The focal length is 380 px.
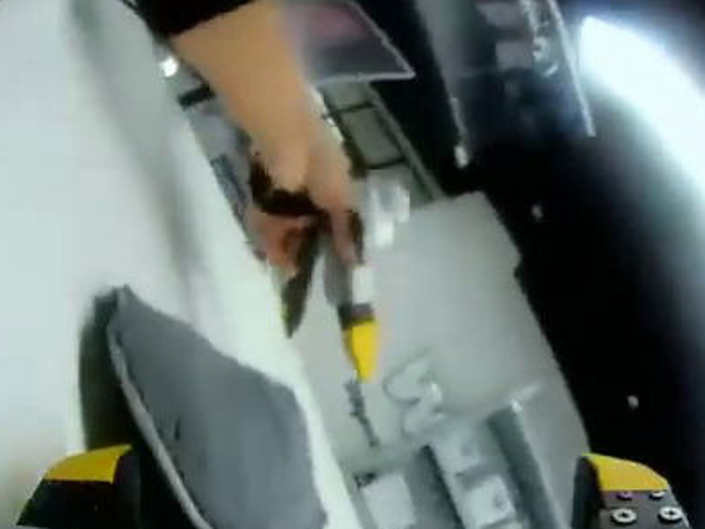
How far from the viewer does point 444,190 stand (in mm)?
3746

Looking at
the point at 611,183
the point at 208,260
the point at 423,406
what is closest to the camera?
the point at 208,260

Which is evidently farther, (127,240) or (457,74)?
(457,74)

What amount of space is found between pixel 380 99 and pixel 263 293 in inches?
167.13

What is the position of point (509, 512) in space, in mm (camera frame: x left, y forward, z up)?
(-929, 1748, -1433)

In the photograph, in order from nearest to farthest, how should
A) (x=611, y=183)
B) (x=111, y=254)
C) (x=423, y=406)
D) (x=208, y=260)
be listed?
(x=111, y=254) → (x=208, y=260) → (x=611, y=183) → (x=423, y=406)

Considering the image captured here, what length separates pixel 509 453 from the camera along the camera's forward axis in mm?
2322

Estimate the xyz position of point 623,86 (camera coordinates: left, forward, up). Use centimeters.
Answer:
(-129.7, 134.3, 88.2)

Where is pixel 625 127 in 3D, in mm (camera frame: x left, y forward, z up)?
(-1585, 1703, 828)

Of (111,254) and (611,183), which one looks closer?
(111,254)

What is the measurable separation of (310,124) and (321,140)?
0.063 feet

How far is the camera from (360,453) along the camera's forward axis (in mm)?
2505

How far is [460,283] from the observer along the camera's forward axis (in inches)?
118.42

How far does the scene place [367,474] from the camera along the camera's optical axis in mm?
2254

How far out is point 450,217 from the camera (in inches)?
124.32

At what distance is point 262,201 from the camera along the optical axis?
1.092ft

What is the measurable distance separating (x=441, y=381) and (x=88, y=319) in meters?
2.849

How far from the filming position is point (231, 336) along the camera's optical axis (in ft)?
1.364

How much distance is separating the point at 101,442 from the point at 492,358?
302.9cm

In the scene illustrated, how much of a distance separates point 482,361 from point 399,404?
2.412 ft

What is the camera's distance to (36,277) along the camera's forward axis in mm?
114

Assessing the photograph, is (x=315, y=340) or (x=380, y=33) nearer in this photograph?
(x=380, y=33)

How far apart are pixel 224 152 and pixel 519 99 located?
1783 mm
